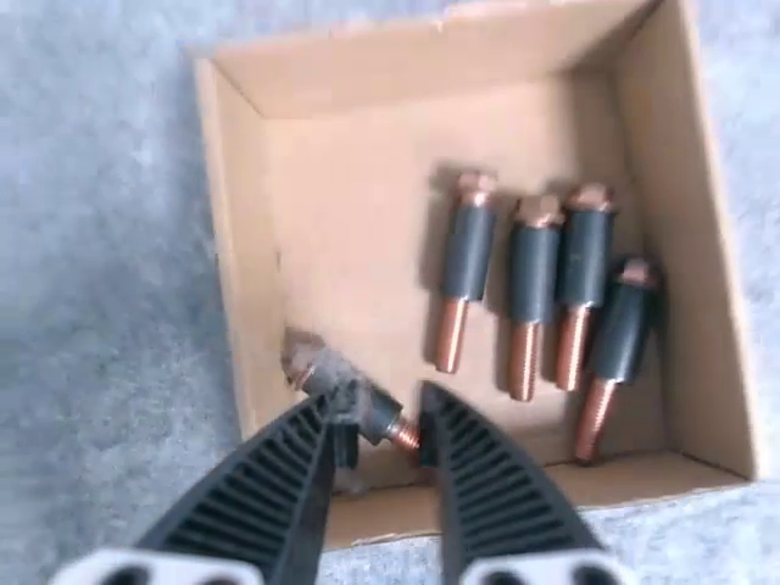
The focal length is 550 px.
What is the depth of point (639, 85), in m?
0.196
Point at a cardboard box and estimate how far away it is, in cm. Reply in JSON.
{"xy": [336, 133], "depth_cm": 21.9}
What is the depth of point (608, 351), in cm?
19.3
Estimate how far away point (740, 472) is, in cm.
16.4
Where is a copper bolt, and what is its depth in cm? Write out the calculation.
Position in the image: (602, 389)
Edge pixels: (580, 462), (605, 380)
Span in pixels = √((605 − 580)² + (462 − 380)²) = 86 px
Actual span ≈ 3.1 cm
Depth = focal length × actual span ÷ span in pixels = 550 × 3.1 ÷ 86 = 19.8 cm
